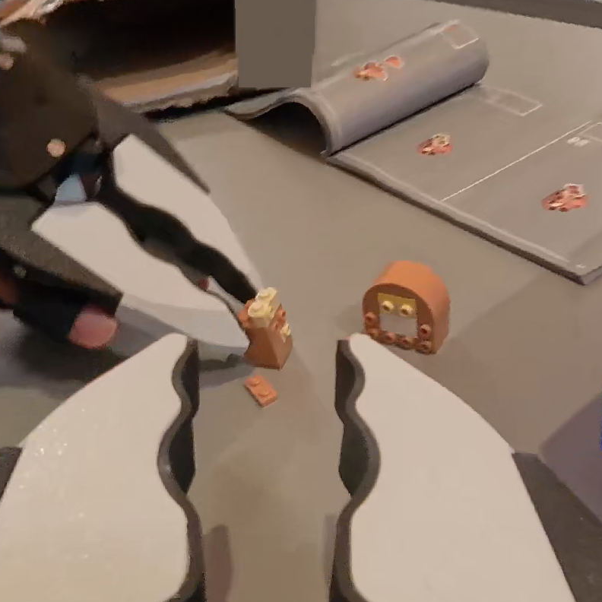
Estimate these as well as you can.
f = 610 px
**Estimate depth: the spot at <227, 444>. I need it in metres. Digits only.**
0.233

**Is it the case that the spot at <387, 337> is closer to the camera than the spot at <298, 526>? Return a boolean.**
False

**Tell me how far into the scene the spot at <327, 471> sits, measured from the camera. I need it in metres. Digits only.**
0.215

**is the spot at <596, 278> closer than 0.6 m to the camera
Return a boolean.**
True

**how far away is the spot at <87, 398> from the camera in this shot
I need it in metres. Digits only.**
0.101

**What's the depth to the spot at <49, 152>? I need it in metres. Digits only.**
0.236

